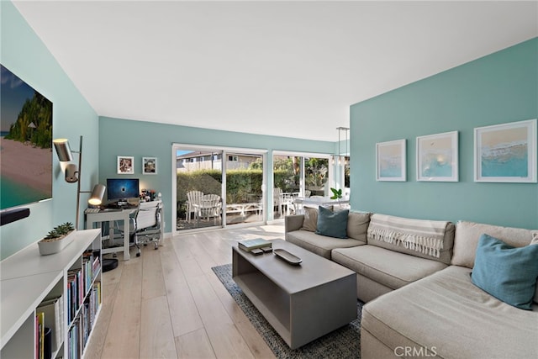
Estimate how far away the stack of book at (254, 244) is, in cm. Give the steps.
Edges: (238, 247), (271, 242)
Real size: about 37.1 cm
Size in the image = sqrt((271 - 238)^2 + (247 - 242)^2) = 33 px
Focal length: about 220 px
Depth = focal length * real size / size in the image = 220 * 37.1 / 33 = 247.3 cm
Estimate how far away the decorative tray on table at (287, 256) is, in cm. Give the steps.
Edges: (273, 249), (300, 264)
Real size: about 30.5 cm
Size in the image = sqrt((300 - 273)^2 + (264 - 249)^2) = 31 px
Depth = focal length * real size / size in the image = 220 * 30.5 / 31 = 216.5 cm
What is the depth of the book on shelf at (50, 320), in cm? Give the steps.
Edges: (42, 302), (59, 349)
Real size: about 26.9 cm
Size in the image = sqrt((59 - 42)^2 + (349 - 302)^2) = 50 px
Depth = focal length * real size / size in the image = 220 * 26.9 / 50 = 118.4 cm
